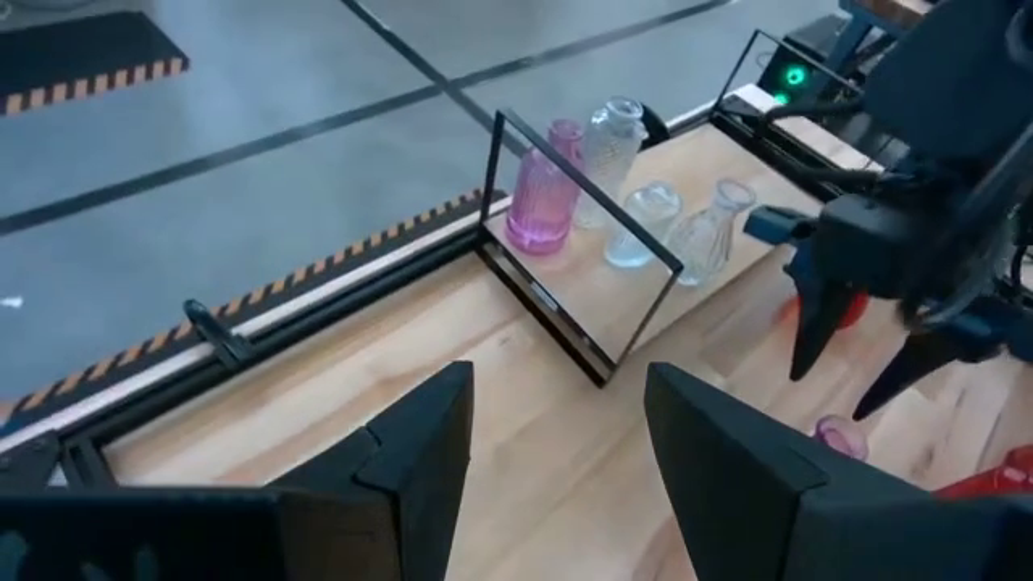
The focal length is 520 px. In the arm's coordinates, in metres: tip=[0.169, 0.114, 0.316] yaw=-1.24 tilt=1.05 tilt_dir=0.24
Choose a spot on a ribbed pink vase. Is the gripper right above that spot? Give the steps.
Ribbed pink vase: pixel (539, 218)
Where the gripper would land: below the picture
Error right in the picture: about 0.046 m
Error up in the picture: about 0.314 m
Picture right, in the arm's axes = (cos(yaw), sin(yaw)) = (cos(-1.24), sin(-1.24)) = (0.325, -0.946)
Picture up, in the arm's axes = (-sin(yaw), cos(yaw)) = (0.946, 0.325)
Move = error right * picture right + error up * picture up = 0.046 * (0.325, -0.946) + 0.314 * (0.946, 0.325) = (0.312, 0.059) m
New position = tip + move = (0.169, 0.114) + (0.312, 0.059) = (0.481, 0.173) m
Distance to move = sqrt(0.312^2 + 0.059^2) = 0.318 m
Lined up (within 0.02 m)? 0.318 >= 0.02, so no
